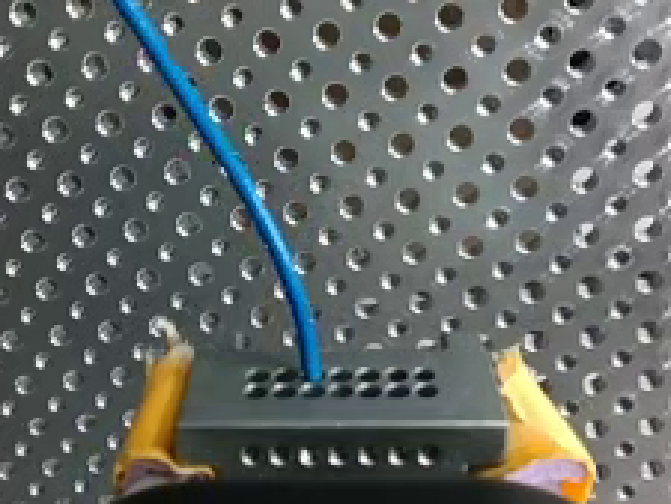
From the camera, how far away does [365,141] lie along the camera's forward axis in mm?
308

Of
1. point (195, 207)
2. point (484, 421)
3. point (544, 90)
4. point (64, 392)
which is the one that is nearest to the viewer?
point (484, 421)

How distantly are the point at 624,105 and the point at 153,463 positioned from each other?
9.08 inches

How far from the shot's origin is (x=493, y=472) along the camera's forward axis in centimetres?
11.1

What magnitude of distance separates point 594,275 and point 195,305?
0.147m

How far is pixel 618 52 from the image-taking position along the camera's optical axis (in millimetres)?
289

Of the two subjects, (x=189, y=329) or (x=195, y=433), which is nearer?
(x=195, y=433)

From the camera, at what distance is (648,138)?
29.9 centimetres

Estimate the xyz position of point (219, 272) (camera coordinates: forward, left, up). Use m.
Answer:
(0.332, 0.043, -0.008)

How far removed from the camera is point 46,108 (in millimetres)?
313

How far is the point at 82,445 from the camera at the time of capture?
1.211 ft

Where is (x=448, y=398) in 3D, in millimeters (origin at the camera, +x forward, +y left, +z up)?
(114, -14, -19)

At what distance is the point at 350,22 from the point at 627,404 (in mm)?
176

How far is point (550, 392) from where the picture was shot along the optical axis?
13.42 inches

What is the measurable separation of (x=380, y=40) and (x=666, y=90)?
94mm

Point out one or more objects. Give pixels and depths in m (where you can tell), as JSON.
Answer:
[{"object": "black connector", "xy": [341, 421], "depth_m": 0.110}, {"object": "blue cable", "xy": [198, 99]}, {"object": "table", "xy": [657, 174], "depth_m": 0.305}]

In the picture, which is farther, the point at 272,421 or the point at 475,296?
the point at 475,296

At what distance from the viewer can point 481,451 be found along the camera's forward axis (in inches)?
4.35
